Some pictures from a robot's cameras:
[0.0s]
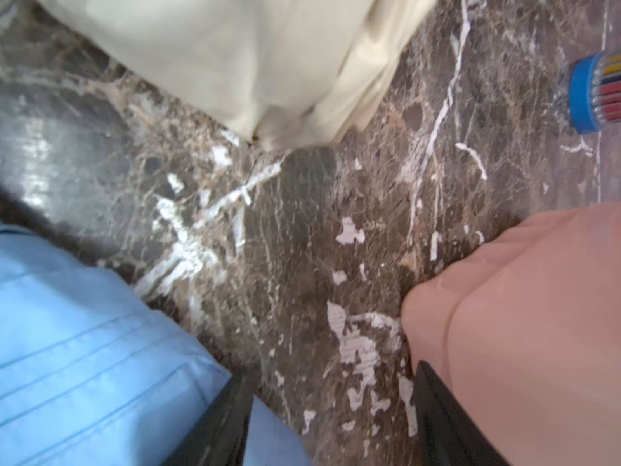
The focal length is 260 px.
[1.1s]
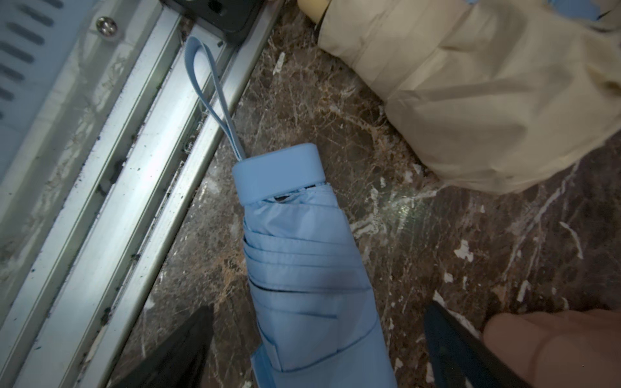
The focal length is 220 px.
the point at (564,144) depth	3.7 inches
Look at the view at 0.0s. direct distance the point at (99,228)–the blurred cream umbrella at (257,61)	3.4 inches
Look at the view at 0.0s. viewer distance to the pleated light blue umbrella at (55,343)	2.8 inches
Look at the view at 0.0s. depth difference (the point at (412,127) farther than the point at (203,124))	1.9 inches
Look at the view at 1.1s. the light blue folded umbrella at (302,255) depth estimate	4.8 inches
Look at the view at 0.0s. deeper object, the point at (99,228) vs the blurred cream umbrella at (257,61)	The point at (99,228)
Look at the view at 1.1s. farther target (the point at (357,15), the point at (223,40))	The point at (223,40)
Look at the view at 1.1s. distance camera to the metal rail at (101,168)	5.1 inches
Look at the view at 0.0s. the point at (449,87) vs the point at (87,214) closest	The point at (87,214)
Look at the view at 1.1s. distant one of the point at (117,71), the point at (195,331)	The point at (117,71)
